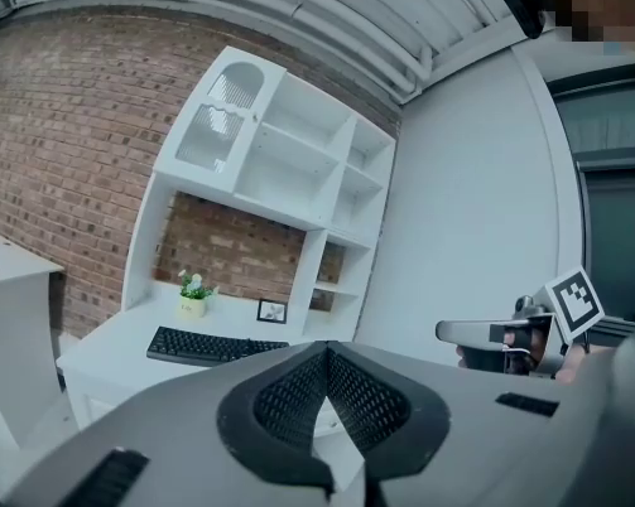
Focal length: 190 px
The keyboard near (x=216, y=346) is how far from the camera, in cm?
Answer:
Around 49.9 cm.
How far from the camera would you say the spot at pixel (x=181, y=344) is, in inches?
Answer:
The depth is 17.1 in.
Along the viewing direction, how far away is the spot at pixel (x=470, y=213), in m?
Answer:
It's 0.822 m away.
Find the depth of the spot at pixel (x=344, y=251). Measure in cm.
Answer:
The camera is 117.1 cm from the spot at pixel (x=344, y=251).
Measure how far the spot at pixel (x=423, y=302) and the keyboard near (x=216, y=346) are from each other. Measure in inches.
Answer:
approx 39.3 in
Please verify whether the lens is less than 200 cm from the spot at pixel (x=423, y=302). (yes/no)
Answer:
Yes.
